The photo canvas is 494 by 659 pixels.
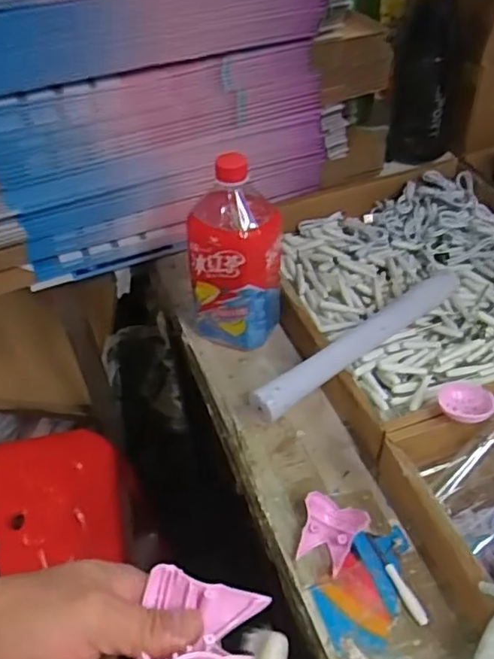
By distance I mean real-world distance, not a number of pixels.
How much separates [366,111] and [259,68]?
15.61 inches

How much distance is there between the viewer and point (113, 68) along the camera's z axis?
67.6 centimetres

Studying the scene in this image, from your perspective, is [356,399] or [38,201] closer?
[356,399]

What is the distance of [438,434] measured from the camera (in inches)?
21.56

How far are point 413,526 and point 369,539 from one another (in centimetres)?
4.0

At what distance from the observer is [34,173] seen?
0.705 metres

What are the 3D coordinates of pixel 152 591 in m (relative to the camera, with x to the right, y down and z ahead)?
(-0.046, 0.128, 0.291)

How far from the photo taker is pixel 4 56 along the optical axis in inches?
24.73

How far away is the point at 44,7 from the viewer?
2.007 ft

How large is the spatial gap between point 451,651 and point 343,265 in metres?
0.450

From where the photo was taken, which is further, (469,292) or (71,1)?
(469,292)

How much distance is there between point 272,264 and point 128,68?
284mm

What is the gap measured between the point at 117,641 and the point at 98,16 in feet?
1.979

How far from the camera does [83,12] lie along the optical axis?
628 millimetres

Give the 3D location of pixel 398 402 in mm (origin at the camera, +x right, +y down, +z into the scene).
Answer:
(149, 72, 593)

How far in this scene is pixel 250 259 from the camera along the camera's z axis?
60.2 centimetres

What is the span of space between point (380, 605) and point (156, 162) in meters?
0.558

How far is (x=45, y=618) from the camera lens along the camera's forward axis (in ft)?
0.826

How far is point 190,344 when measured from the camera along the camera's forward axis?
0.713m

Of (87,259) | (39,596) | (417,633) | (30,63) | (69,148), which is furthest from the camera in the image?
(87,259)

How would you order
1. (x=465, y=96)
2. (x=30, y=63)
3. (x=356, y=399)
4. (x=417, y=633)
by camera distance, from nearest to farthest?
(x=417, y=633), (x=356, y=399), (x=30, y=63), (x=465, y=96)

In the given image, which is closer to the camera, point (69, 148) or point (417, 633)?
point (417, 633)

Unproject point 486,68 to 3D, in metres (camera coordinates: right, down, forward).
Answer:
(0.334, -0.363, 0.852)
